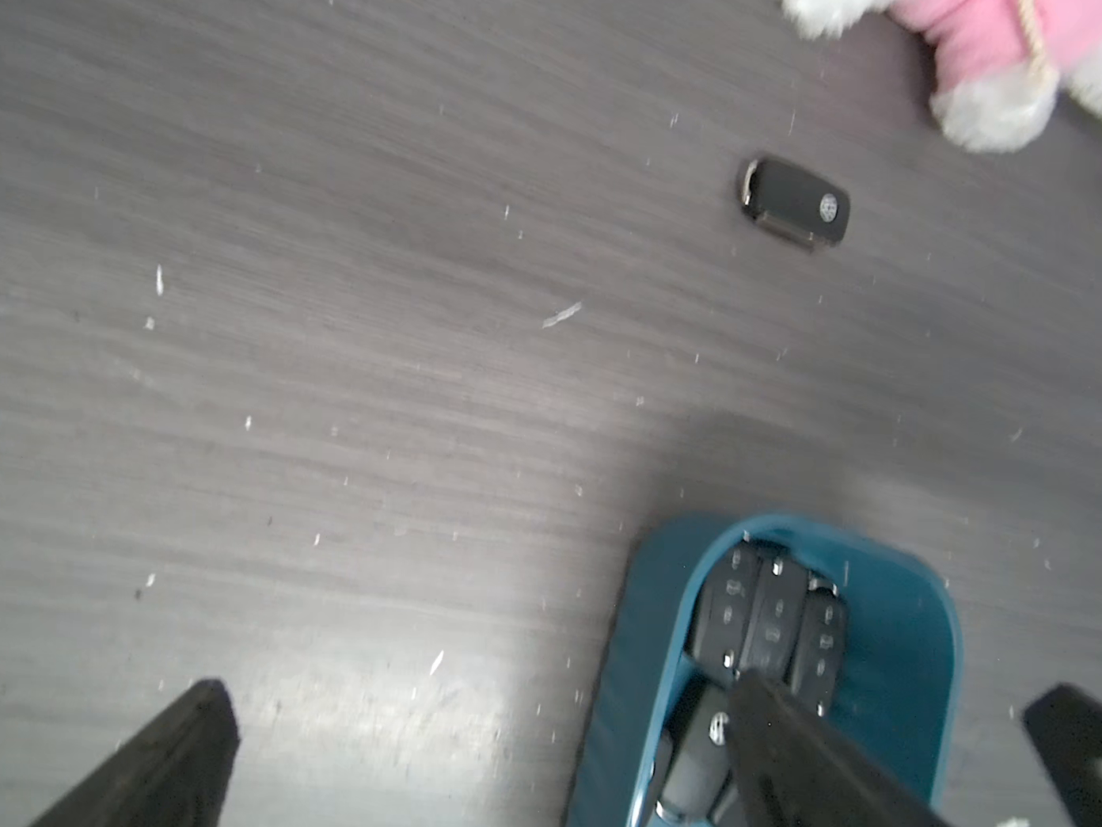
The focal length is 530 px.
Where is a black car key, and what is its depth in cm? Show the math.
Pixel: (796, 204)
Edge pixels: (780, 234), (809, 171)
Apparent size = √((809 - 780)² + (234 - 171)²) = 69 px
True size ≈ 3.9 cm
Distance from the camera = focal length · true size / apparent size = 530 · 3.9 / 69 = 30.0 cm
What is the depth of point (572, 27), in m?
0.28
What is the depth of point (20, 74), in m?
0.21
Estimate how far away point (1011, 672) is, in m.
0.36
